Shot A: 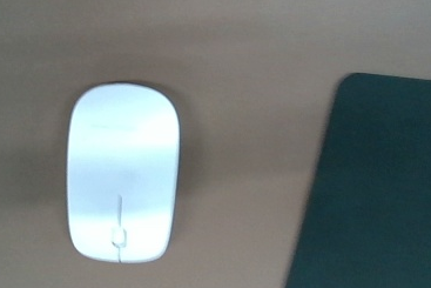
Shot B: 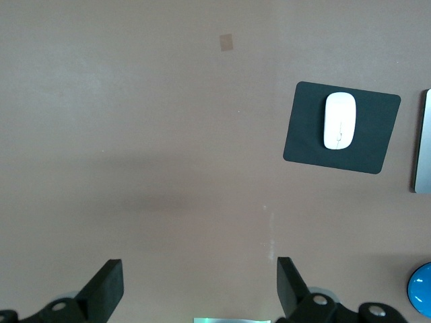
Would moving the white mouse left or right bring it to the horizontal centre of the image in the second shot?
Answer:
left
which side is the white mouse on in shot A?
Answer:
left
